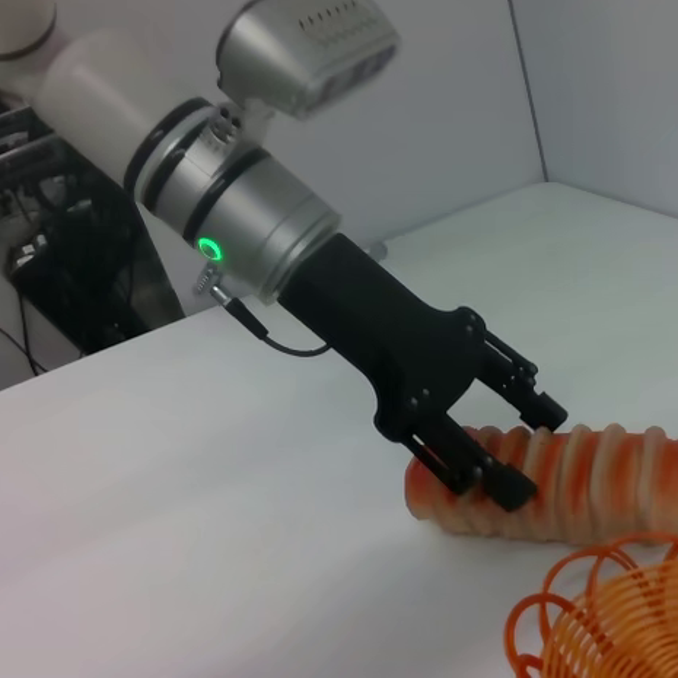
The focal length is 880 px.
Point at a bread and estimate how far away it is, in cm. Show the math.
Pixel: (605, 467)
Endpoints: (550, 432), (554, 542)
Apparent size = sqrt((554 - 550)**2 + (542 - 432)**2) = 110 px
Physical size ~ 5.4 cm
Distance from the camera = focal length * physical size / apparent size = 880 * 5.4 / 110 = 43.2 cm
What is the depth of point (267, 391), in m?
0.672
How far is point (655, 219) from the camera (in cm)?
78.8
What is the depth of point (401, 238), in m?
0.931
